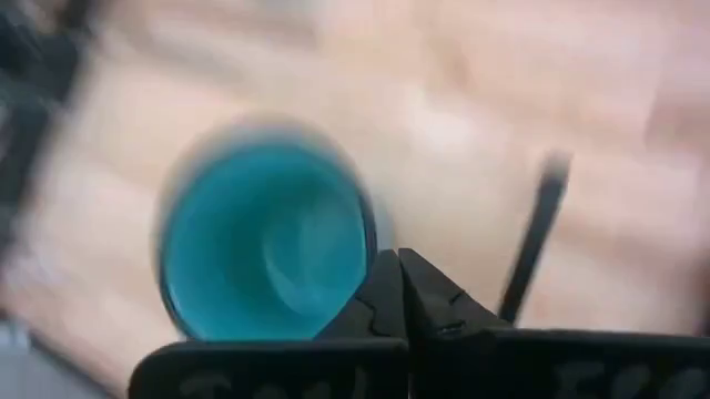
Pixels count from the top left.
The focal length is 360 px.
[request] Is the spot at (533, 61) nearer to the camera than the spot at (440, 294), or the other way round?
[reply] spot at (440, 294)
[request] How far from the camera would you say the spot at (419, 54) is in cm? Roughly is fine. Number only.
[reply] 40
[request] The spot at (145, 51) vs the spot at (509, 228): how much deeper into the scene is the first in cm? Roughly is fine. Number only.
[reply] 16
